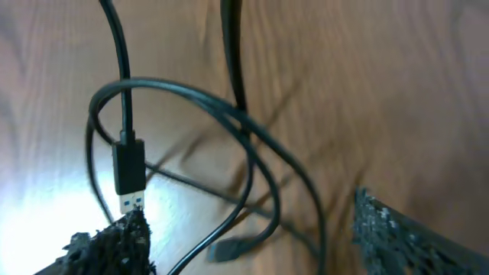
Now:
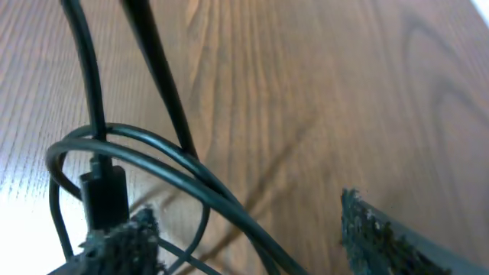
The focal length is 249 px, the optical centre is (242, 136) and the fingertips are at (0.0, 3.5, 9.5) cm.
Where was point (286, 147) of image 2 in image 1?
[296, 82]
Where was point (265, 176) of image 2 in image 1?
[278, 108]
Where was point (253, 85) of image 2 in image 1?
[259, 33]
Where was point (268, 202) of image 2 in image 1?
[283, 130]
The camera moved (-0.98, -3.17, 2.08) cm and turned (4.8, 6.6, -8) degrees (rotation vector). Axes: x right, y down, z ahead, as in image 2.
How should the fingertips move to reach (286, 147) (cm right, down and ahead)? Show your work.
In image 1: (296, 82)
Lens distortion: small
Corrected for the turn = (296, 82) rotated by (-4.8, -6.6, 8) degrees = (271, 110)
Parallax in y = 110 - 147 = -37 px
Pixels from centre = 110 - 136 = -26 px
Depth = (focal length · move down - pixels from centre · move ahead) / parallax = (249 · (-3.17) - (-26) · 2.08) / (-37) = (-789.33 - (-54.08)) / (-37) = -735.25 / (-37) = 19.9 cm
Right of the camera = (x - centre x) · depth / focal length = (286 - 242) · 19.9 / 249 = 3.5 cm
Down from the camera = (y - centre y) · depth / focal length = (147 - 136) · 19.9 / 249 = 0.9 cm
Offset = (right, down, depth) - fingertips = (3.5, 0.9, 19.9) - (0.0, 3.5, 9.5) = (3.5, -2.6, 10.4) cm
Between the fingers? no
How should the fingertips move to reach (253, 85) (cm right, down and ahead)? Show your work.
In image 1: (259, 33)
Lens distortion: small
Corrected for the turn = (259, 33) rotated by (-4.8, -6.6, 8) degrees = (243, 58)
Parallax in y = 58 - 85 = -27 px
Pixels from centre = 58 - 136 = -78 px
Depth = (focal length · move down - pixels from centre · move ahead) / parallax = (249 · (-3.17) - (-78) · 2.08) / (-27) = (-789.33 - (-162.24)) / (-27) = -627.09 / (-27) = 23.2 cm
Right of the camera = (x - centre x) · depth / focal length = (253 - 242) · 23.2 / 249 = 1.0 cm
Down from the camera = (y - centre y) · depth / focal length = (85 - 136) · 23.2 / 249 = -4.8 cm
Offset = (right, down, depth) - fingertips = (1.0, -4.8, 23.2) - (0.0, 3.5, 9.5) = (1.0, -8.3, 13.7) cm
Between the fingers? no
